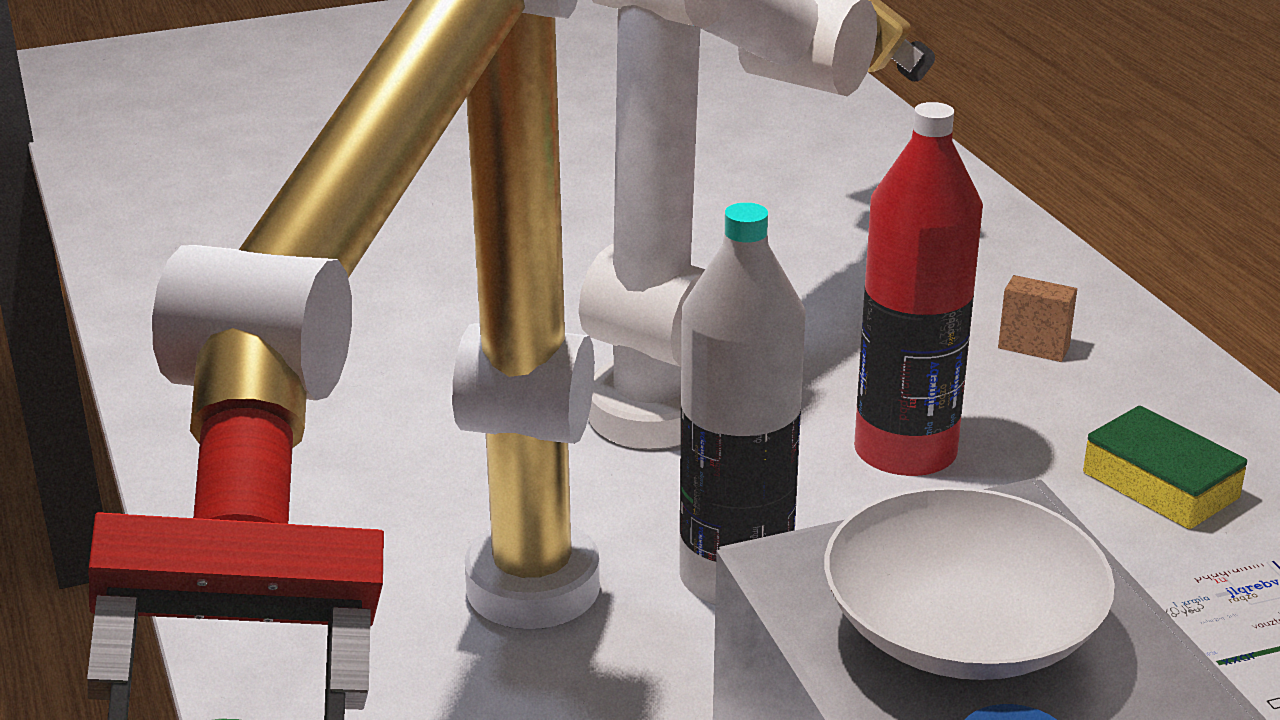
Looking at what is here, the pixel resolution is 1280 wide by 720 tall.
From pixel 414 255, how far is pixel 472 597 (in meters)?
0.580

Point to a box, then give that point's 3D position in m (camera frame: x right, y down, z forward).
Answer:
[1037, 318], at (0.362, -0.038, 1.702)

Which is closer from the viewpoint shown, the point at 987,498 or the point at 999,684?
the point at 999,684

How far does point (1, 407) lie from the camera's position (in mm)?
2818

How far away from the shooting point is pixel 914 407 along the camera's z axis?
4.997 feet

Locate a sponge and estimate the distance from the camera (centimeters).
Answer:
[1165, 466], 150.1 centimeters

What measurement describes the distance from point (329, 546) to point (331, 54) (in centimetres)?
152.4

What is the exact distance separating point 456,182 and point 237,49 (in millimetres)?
497

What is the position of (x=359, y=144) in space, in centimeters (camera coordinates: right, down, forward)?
(-15.8, -12.1, 105.0)

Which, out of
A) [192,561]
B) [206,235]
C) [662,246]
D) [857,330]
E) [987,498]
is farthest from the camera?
[206,235]

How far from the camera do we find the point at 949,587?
1171 mm

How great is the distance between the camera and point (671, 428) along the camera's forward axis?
5.186 feet

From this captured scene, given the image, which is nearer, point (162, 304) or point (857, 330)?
point (162, 304)

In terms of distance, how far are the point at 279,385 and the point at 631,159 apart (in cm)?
57.2

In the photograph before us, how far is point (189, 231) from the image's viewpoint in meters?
1.942

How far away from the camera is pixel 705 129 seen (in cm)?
215.8

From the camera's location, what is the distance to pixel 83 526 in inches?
94.61

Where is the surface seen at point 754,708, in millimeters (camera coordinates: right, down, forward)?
(73, 223, 1193)

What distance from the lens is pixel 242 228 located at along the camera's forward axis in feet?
6.390
